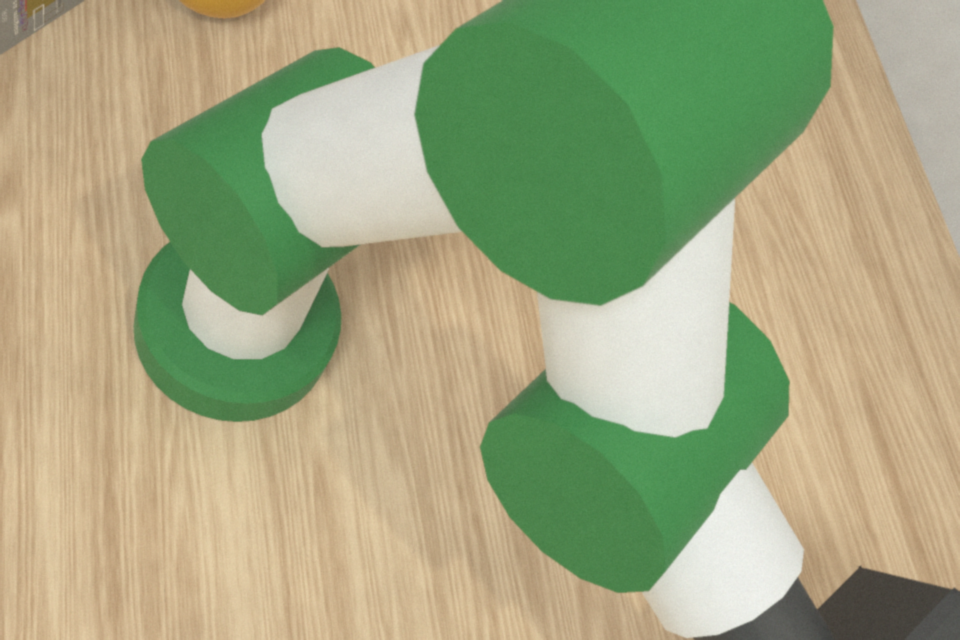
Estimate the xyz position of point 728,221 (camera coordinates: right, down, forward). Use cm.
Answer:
(7.1, -2.8, 28.8)

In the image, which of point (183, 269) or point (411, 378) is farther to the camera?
point (411, 378)

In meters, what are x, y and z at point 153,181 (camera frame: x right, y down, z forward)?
(-0.129, -0.055, 0.402)

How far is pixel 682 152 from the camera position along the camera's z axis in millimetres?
230

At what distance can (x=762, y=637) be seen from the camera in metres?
0.36

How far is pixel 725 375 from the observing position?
348mm

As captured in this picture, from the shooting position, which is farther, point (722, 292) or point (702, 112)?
point (722, 292)

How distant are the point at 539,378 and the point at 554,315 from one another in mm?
57

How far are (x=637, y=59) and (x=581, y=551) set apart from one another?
7.62 inches

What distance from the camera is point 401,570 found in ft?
1.72

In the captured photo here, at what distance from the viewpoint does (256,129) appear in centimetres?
37.6

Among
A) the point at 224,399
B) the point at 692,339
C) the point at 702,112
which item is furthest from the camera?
the point at 224,399

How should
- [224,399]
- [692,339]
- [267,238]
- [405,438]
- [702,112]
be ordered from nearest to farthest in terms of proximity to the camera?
[702,112]
[692,339]
[267,238]
[224,399]
[405,438]

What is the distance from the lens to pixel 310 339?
1.714 ft

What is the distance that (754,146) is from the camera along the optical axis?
0.26 meters

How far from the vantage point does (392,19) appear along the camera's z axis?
2.243 ft

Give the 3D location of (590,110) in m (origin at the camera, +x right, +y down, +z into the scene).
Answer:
(0.025, -0.047, 0.229)

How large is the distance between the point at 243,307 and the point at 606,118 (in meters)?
0.23

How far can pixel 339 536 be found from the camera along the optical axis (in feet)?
1.71

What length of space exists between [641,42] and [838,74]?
0.67 m

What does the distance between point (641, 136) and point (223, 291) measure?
242 mm

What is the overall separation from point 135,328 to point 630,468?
0.30 metres
